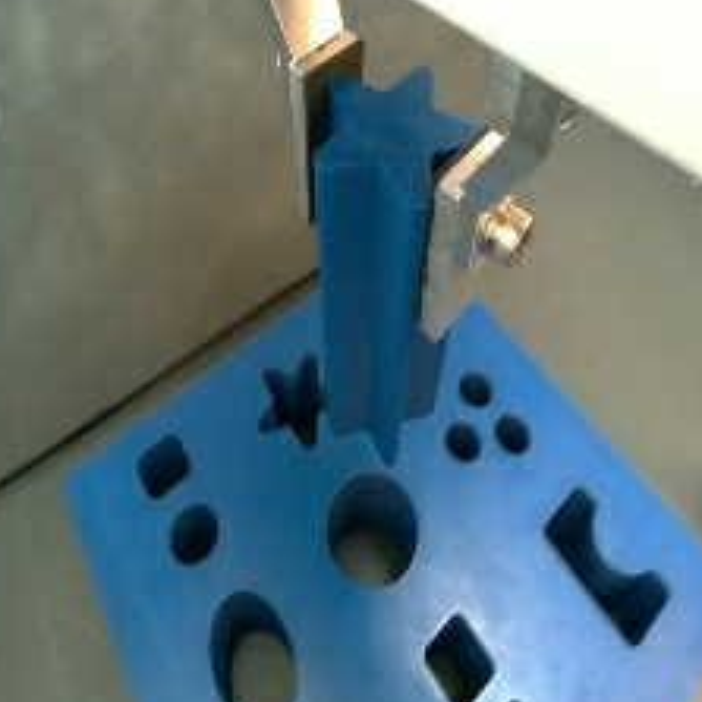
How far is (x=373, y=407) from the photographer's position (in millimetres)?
171

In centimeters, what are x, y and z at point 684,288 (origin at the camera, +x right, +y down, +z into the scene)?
(25.8, -3.7, 37.8)

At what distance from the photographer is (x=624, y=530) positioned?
0.232 m

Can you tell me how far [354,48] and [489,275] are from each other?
0.887ft

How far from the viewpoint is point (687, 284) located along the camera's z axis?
14.92 inches

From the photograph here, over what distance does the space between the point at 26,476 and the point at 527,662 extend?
0.286 metres

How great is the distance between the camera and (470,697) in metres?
0.232

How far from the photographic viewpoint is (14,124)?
275 mm

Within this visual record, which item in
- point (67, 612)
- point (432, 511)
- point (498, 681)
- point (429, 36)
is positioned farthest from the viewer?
point (429, 36)

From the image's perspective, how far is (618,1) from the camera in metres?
0.068

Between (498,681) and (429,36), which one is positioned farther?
(429,36)

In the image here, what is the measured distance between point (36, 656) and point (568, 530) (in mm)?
276

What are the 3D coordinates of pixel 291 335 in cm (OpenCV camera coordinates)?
(-3.4, -0.7, 28.3)

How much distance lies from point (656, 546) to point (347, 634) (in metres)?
0.146

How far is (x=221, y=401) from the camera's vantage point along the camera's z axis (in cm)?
26.2

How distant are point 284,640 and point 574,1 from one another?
22.1cm

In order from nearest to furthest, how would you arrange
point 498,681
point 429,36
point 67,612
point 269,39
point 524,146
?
point 524,146
point 498,681
point 67,612
point 269,39
point 429,36

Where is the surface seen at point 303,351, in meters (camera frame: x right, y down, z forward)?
(-0.026, 0.000, 0.277)

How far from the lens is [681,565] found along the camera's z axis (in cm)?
22.5

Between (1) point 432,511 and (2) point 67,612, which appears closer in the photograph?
(1) point 432,511

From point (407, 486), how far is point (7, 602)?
217 mm

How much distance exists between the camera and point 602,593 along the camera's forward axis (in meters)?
0.239

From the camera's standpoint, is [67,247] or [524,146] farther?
[67,247]
